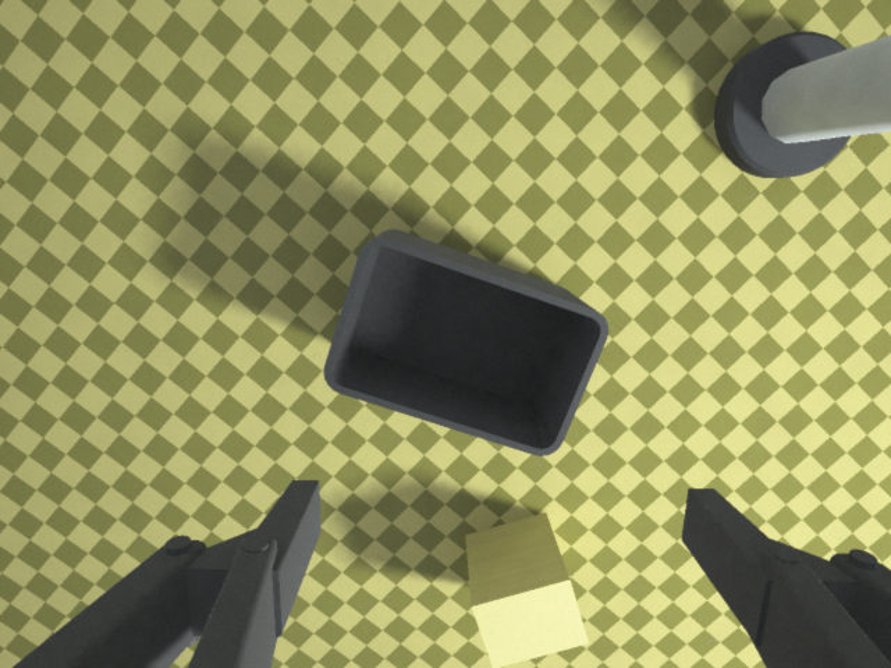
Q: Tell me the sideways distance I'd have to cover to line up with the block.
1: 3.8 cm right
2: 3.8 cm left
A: 1
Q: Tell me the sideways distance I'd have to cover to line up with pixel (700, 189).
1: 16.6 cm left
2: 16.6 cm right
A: 2
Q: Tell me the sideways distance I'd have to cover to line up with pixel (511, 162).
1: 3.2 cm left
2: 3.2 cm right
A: 2
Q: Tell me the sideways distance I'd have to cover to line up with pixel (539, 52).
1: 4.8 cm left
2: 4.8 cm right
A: 2
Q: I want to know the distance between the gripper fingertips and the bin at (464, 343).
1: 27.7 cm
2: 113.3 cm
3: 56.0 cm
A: 1
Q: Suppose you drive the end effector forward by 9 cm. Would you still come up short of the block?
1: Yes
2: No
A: 1
